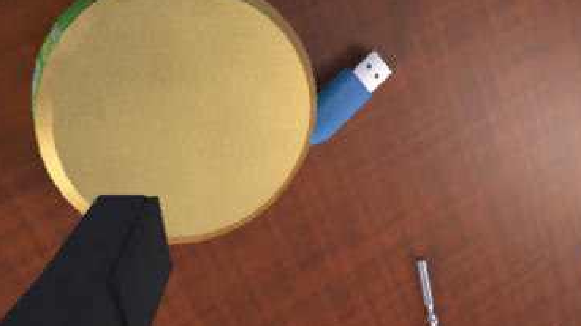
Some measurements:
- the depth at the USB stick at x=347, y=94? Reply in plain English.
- Looks like 10.4in.
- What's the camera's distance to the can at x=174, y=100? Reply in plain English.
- Somewhere near 8.5in.
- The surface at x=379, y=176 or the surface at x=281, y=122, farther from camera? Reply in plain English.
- The surface at x=379, y=176 is the farther one.
